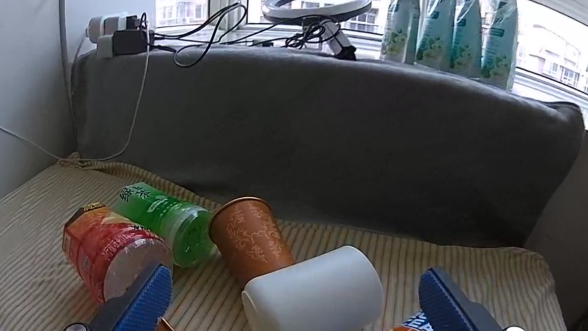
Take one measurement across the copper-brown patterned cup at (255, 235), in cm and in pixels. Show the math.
Actual span ≈ 5.8 cm
Opposite edges: (221, 252), (276, 225)
Span in the image = √((276 − 221)² + (252 − 225)²) = 61 px
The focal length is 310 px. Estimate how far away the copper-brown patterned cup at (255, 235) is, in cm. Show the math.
Depth = focal length × actual span / span in the image = 310 × 5.8 / 61 = 29.5 cm
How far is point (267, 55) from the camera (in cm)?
36.7
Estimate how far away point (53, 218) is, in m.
0.345
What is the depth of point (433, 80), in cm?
32.5
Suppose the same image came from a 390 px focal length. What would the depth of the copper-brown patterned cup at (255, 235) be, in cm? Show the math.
Depth = focal length × actual span / span in the image = 390 × 5.8 / 61 = 37.1 cm
